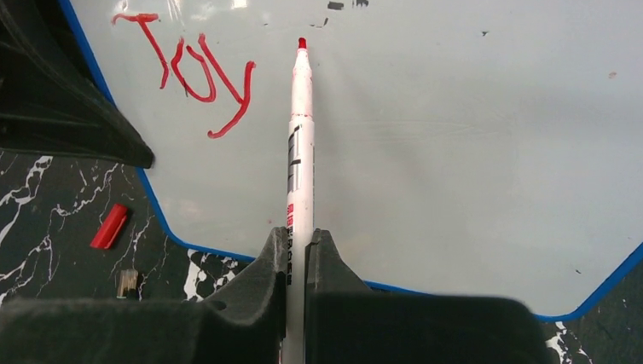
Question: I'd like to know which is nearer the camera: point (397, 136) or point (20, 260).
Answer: point (397, 136)

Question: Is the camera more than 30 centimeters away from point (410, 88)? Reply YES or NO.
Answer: NO

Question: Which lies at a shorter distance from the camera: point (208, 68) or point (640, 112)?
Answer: point (640, 112)

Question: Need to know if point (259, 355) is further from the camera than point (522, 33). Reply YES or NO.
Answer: NO

